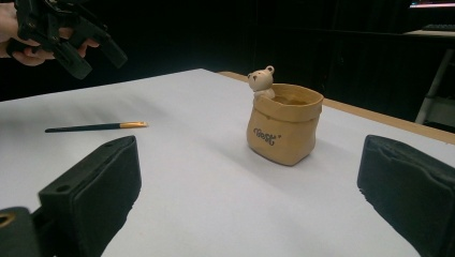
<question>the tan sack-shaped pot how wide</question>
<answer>Around 75 millimetres.</answer>
